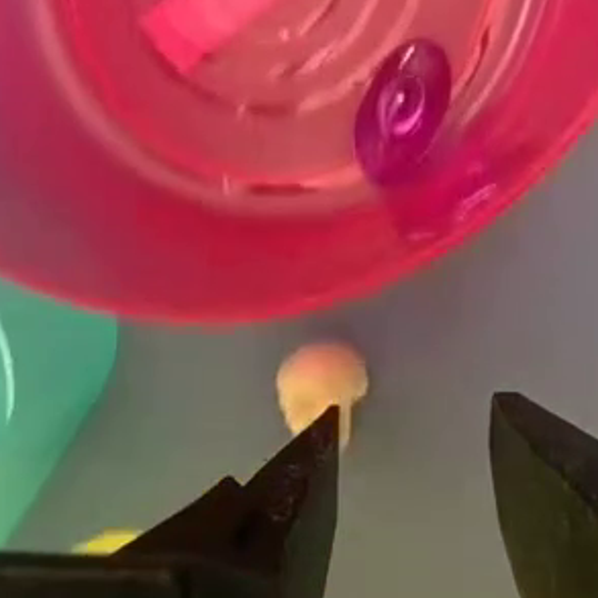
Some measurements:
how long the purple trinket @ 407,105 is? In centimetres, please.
2.5 cm
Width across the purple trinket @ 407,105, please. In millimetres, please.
14 mm
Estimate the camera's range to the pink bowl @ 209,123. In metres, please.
0.122 m
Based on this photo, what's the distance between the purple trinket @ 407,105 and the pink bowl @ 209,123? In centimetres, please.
3.6 cm
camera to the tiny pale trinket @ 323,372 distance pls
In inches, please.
4.9 in
